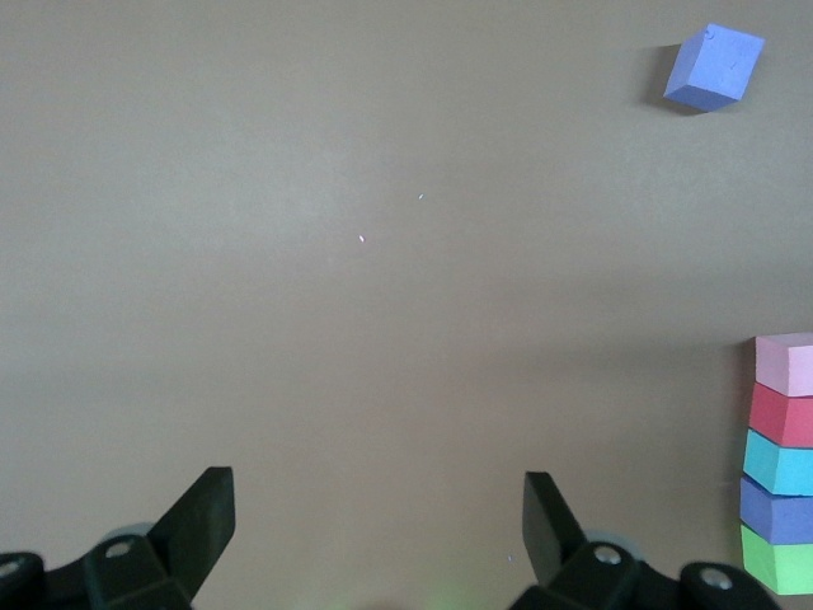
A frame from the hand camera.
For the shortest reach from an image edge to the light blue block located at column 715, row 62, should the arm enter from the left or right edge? right
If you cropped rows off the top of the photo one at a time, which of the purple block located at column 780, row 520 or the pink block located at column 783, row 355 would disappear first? the pink block
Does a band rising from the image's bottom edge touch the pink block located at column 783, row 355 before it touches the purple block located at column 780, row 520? no
